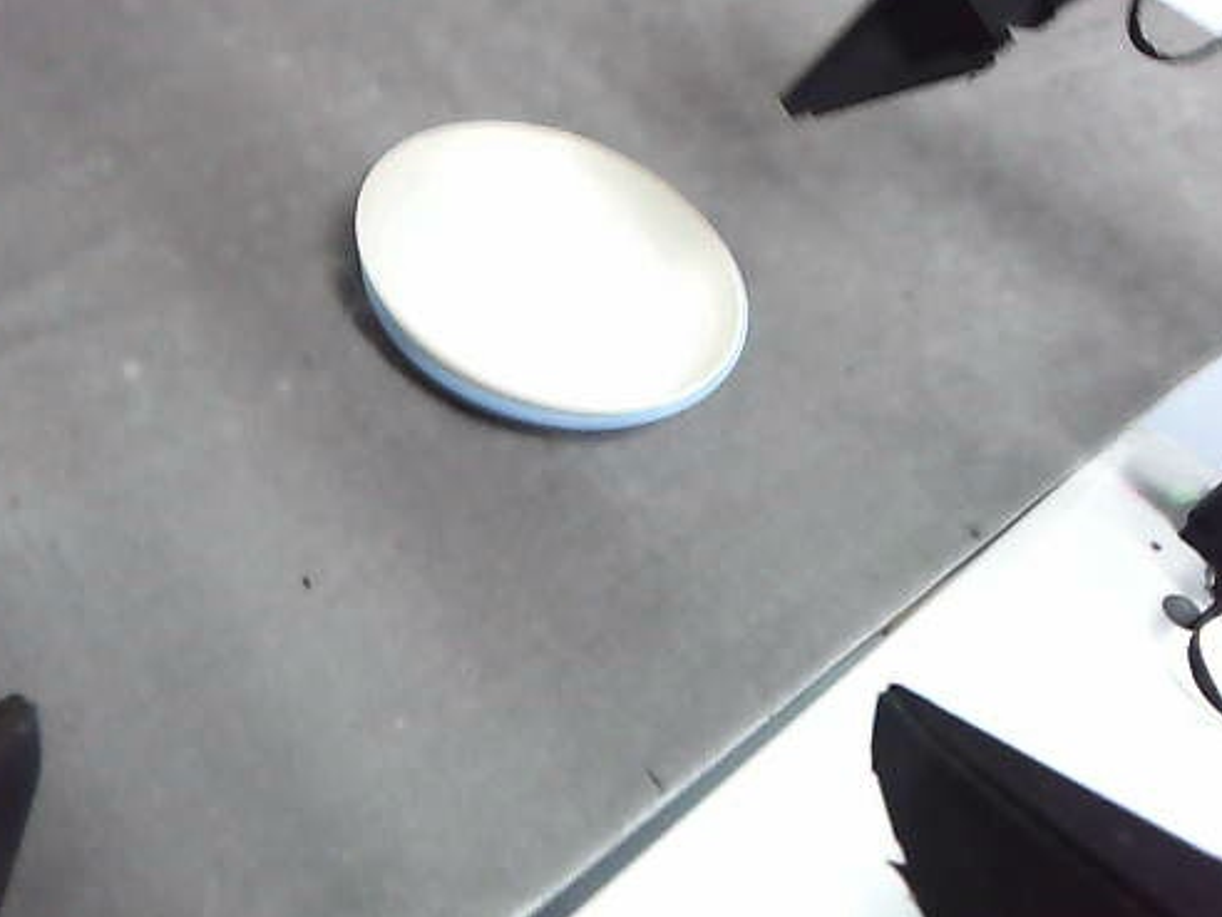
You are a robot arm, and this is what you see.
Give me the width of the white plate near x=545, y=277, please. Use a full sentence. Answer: The real width of the white plate near x=545, y=277 is roughly 0.198 metres.
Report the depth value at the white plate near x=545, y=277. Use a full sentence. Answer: The camera is separated from the white plate near x=545, y=277 by 0.582 metres.
